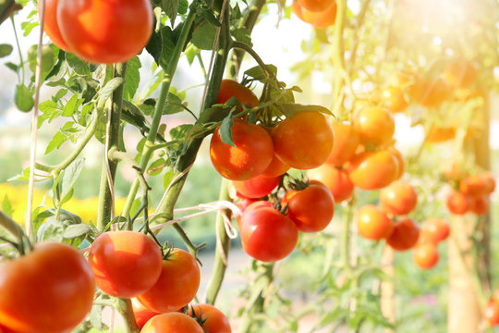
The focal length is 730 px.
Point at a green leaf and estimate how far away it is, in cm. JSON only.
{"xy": [131, 78], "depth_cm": 76.3}
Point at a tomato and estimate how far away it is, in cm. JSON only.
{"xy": [125, 263], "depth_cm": 63.8}
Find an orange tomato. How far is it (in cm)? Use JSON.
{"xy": [374, 125], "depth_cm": 104.1}
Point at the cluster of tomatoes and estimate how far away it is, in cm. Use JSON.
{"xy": [470, 193], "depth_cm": 169.1}
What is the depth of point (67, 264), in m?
0.576
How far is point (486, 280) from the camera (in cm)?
194.7
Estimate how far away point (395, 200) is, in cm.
132.1
